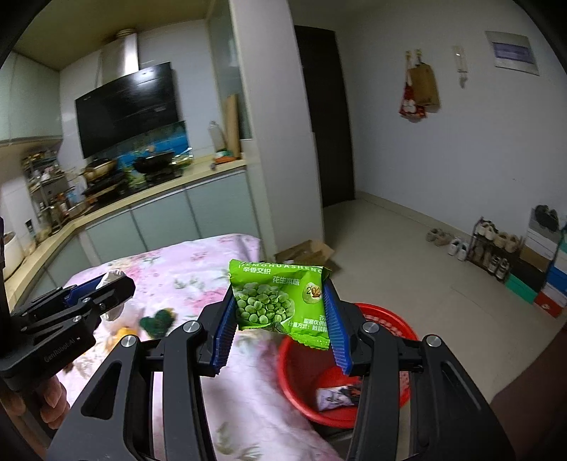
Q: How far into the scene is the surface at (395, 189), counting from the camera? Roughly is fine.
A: Approx. 76 inches.
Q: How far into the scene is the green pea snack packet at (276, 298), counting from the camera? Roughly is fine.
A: Approx. 4 inches.
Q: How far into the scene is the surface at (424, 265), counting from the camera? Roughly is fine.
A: Approx. 49 inches.
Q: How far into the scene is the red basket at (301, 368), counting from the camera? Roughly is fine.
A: Approx. 13 inches.
